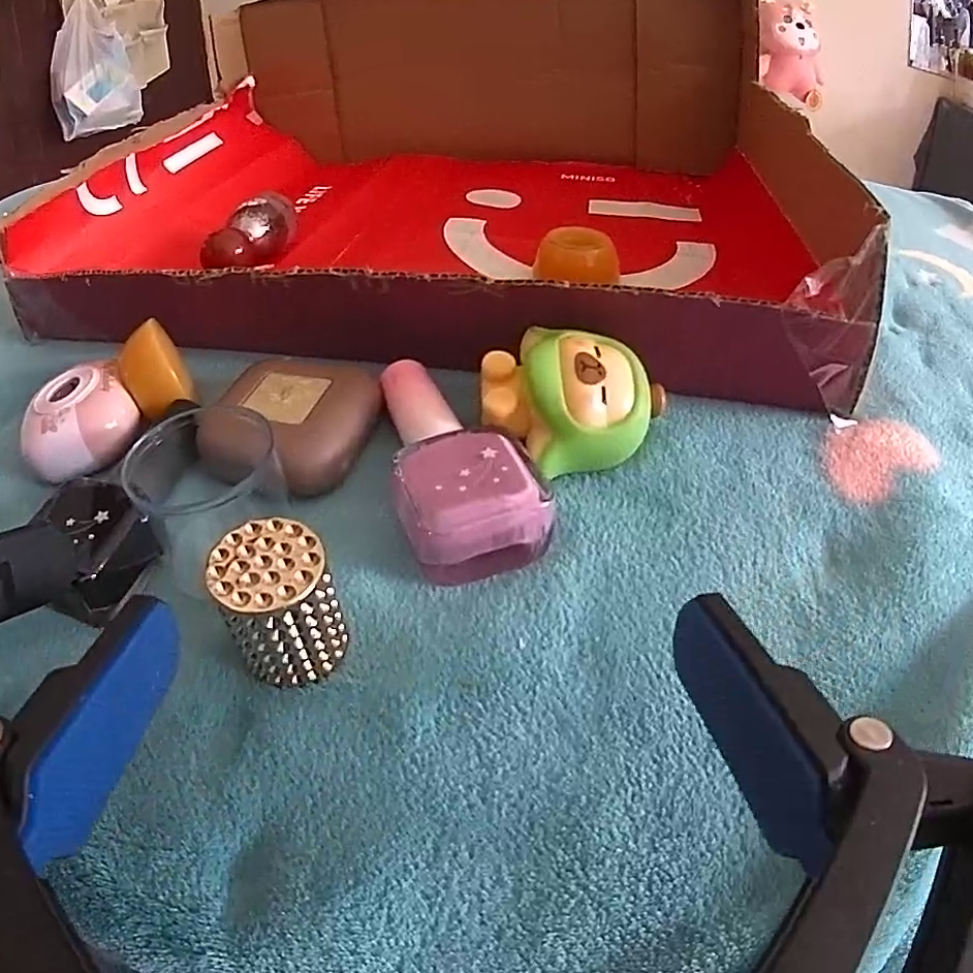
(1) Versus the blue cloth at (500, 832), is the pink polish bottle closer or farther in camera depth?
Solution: farther
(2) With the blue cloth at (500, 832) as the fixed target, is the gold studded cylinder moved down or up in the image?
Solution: down
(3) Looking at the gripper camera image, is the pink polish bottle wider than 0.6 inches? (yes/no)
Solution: yes
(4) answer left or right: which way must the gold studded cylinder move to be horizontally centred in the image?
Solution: right
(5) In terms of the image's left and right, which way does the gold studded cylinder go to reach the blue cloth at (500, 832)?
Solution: right
